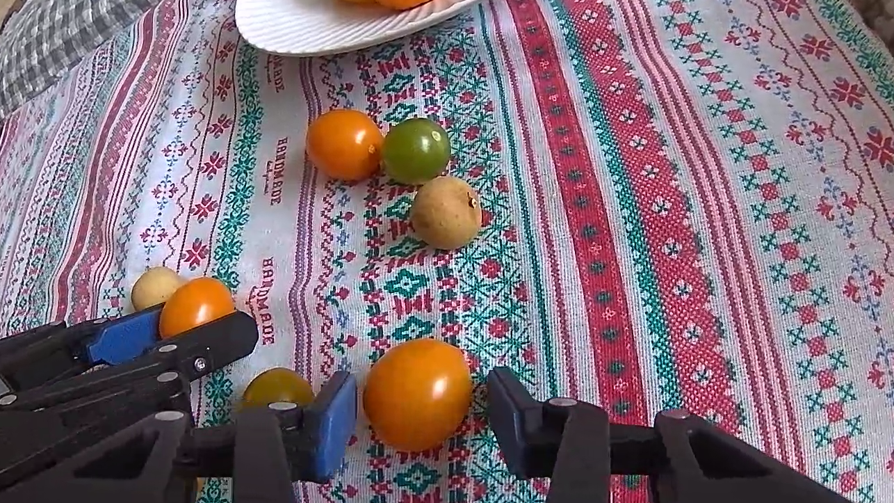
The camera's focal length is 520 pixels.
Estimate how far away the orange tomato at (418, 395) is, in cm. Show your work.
Physical size ≈ 3.3 cm
Edge pixels: (401, 343), (435, 446)
Size in the image = √((435 − 401)² + (446 − 343)²) = 108 px
Depth = focal length × physical size / size in the image = 520 × 3.3 / 108 = 15.9 cm
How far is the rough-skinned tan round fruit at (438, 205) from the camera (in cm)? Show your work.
Physical size ≈ 2.5 cm
Edge pixels: (420, 187), (471, 239)
Size in the image = √((471 − 420)² + (239 − 187)²) = 73 px
Depth = focal length × physical size / size in the image = 520 × 2.5 / 73 = 17.8 cm
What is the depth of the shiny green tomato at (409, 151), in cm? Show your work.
Physical size ≈ 2.6 cm
Edge pixels: (383, 151), (450, 151)
Size in the image = 450 − 383 = 67 px
Depth = focal length × physical size / size in the image = 520 × 2.6 / 67 = 20.2 cm
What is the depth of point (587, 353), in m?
0.155
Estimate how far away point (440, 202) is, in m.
0.175
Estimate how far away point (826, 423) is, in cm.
11.4
